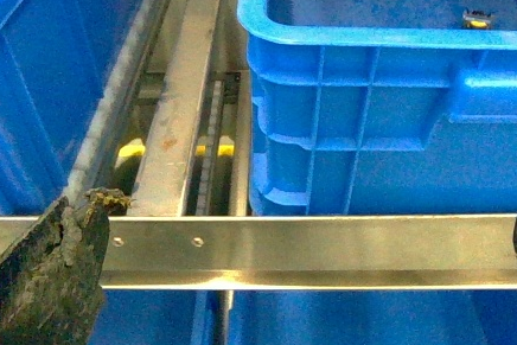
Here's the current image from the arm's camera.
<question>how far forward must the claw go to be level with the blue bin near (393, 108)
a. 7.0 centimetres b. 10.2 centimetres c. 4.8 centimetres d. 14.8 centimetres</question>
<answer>d.</answer>
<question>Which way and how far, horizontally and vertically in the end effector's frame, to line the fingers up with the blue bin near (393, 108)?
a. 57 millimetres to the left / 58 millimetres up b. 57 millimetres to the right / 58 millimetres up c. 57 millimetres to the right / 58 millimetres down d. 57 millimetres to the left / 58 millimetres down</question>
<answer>c.</answer>
